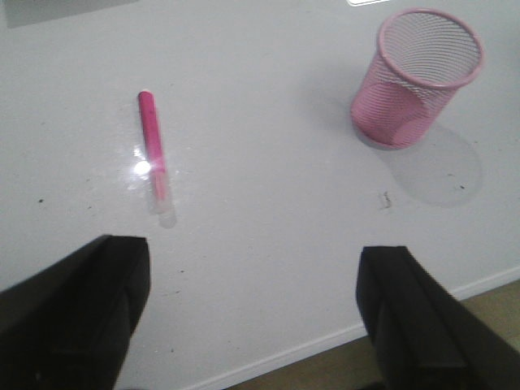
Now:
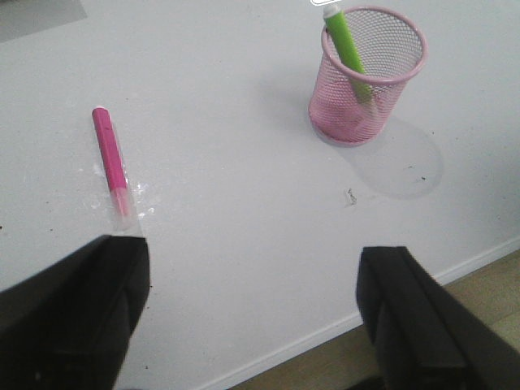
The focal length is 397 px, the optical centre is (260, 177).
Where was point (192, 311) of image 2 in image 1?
[221, 299]
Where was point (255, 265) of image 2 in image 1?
[285, 259]
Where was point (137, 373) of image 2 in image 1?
[165, 353]
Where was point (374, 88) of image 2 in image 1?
[423, 93]
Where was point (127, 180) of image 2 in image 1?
[166, 165]
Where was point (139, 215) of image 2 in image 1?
[175, 201]
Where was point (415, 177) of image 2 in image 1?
[454, 185]
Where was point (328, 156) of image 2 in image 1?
[366, 157]
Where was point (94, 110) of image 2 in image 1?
[140, 93]
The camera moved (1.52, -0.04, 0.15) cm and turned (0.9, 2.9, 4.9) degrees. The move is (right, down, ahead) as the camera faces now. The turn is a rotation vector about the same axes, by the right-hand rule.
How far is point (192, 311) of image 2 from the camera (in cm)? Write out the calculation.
Match in image 1: (221, 299)
Lens distortion: small
With the camera's turn undone = (221, 299) rotated by (-0.9, -2.9, -4.9) degrees = (211, 310)
Disparity in x = 211 - 192 = 19 px
Pixels from centre = 211 - 260 = -49 px
Depth = (focal length * move right - pixels from centre * move ahead) / disparity = (397 * 1.52 - (-49) * 0.15) / 19 = (603.44 - (-7.35)) / 19 = 610.79 / 19 = 32.1 cm
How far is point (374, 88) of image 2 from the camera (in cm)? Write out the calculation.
Match in image 1: (423, 93)
Lens distortion: small
With the camera's turn undone = (423, 93) rotated by (-0.9, -2.9, -4.9) degrees = (392, 89)
Disparity in x = 392 - 374 = 18 px
Pixels from centre = 392 - 260 = 132 px
Depth = (focal length * move right - pixels from centre * move ahead) / disparity = (397 * 1.52 - 132 * 0.15) / 18 = (603.44 - 19.8) / 18 = 583.64 / 18 = 32.4 cm
